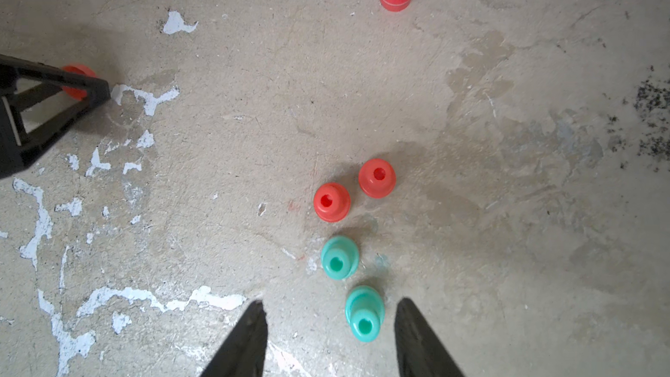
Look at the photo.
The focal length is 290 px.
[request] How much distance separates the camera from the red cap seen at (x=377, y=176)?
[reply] ~18.6 cm
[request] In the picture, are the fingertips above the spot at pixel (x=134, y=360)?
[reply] yes
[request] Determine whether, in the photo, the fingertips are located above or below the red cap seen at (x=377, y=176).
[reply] below
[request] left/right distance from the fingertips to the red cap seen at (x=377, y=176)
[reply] 3.0 cm to the right
